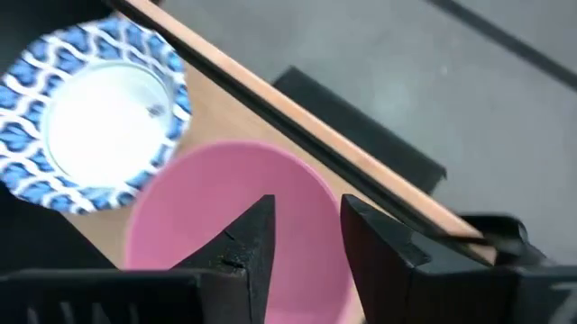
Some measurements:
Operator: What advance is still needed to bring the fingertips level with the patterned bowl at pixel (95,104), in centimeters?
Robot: 20.5 centimeters
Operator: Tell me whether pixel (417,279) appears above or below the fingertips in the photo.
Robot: below
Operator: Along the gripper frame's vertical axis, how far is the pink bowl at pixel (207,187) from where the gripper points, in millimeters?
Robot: 35 millimeters down
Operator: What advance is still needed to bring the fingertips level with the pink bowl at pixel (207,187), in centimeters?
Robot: 9.6 centimeters
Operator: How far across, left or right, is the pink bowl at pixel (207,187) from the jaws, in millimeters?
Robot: 69 millimeters left
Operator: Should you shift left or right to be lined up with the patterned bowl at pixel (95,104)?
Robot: left
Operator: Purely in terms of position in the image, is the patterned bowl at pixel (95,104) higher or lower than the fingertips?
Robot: higher
